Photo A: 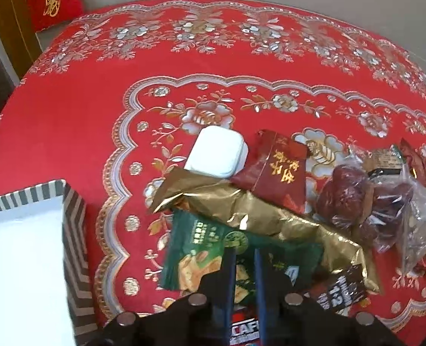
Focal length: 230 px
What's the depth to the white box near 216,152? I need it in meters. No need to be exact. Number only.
0.17
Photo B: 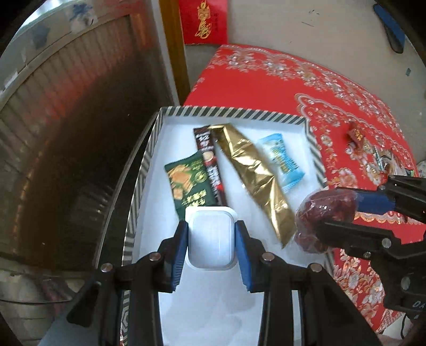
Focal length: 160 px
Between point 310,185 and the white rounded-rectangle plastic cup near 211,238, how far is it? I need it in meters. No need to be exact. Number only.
0.17
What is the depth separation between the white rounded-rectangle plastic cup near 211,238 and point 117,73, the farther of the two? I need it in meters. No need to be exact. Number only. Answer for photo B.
0.19
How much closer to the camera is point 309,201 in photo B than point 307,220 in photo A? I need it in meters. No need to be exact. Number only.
0.04
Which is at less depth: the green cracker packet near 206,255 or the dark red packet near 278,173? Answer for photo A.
green cracker packet
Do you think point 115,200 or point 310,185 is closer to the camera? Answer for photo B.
point 310,185
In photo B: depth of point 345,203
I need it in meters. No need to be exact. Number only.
0.08
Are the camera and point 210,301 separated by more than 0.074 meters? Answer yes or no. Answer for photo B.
Yes.
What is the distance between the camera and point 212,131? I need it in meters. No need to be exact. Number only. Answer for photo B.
0.22
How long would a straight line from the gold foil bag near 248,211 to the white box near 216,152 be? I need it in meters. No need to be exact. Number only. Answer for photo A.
0.05
